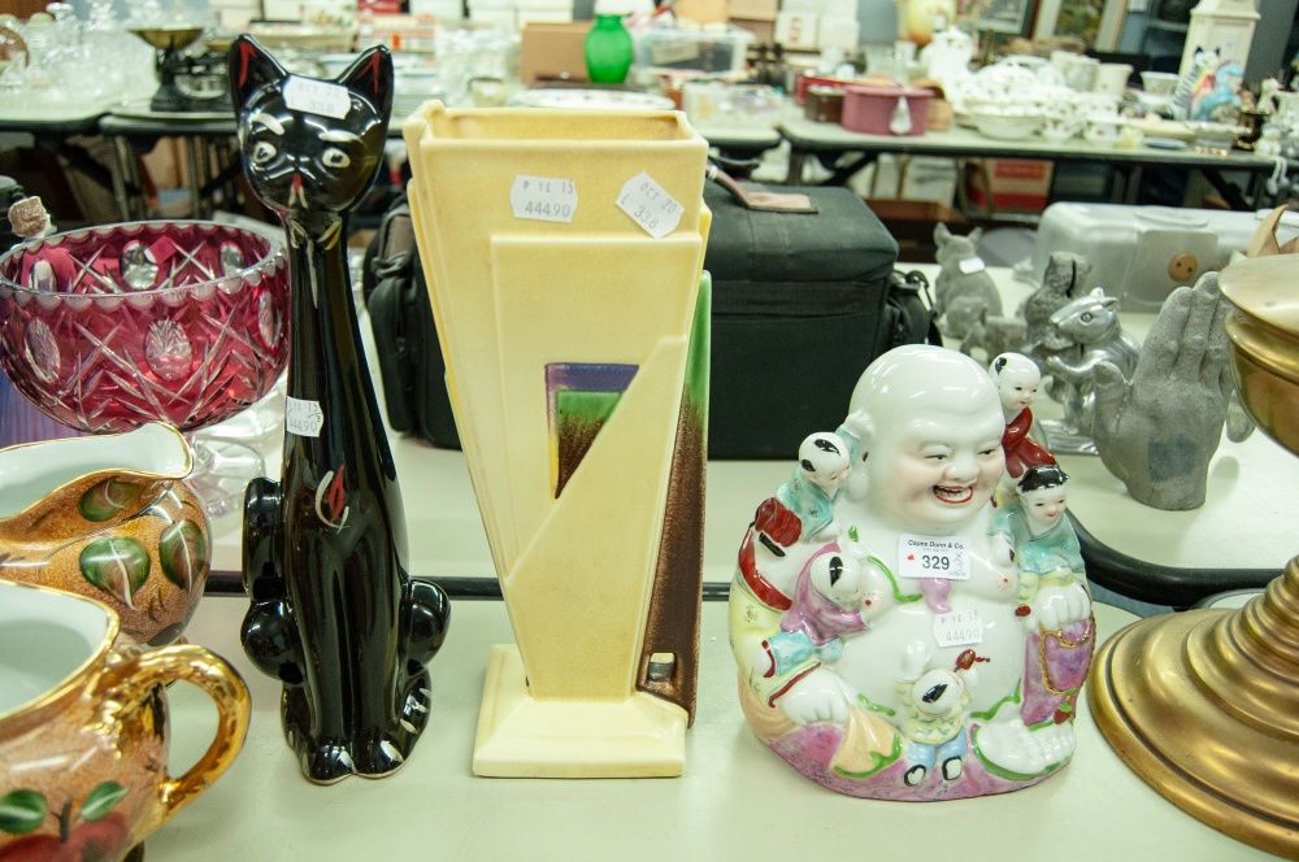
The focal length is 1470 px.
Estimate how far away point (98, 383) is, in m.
0.814
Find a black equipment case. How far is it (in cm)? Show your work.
Location: (795, 317)
Endpoints: (759, 457), (829, 187)
Span in pixels = sqrt((829 - 759)**2 + (457 - 187)**2) = 279 px
Physical span ~ 19.5 cm
Depth = focal length * physical span / span in pixels = 1470 * 19.5 / 279 = 102.7 cm
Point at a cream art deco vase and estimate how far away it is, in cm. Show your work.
Location: (576, 414)
Endpoints: (550, 113), (607, 773)
Span in pixels = sqrt((607 - 550)**2 + (773 - 113)**2) = 662 px
Physical span ~ 31.7 cm
Depth = focal length * physical span / span in pixels = 1470 * 31.7 / 662 = 70.4 cm
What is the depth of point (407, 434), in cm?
108.5
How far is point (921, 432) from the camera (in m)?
0.694
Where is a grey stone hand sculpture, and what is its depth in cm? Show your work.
Location: (1168, 403)
Endpoints: (1142, 501), (1207, 273)
Span in pixels = sqrt((1207 - 1142)**2 + (501 - 273)**2) = 237 px
Physical span ~ 15.5 cm
Depth = focal length * physical span / span in pixels = 1470 * 15.5 / 237 = 96.1 cm
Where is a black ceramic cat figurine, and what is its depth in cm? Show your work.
Location: (329, 442)
Endpoints: (303, 78), (355, 774)
Span in pixels = sqrt((355 - 303)**2 + (774 - 78)**2) = 698 px
Physical span ~ 33.1 cm
Depth = focal length * physical span / span in pixels = 1470 * 33.1 / 698 = 69.7 cm
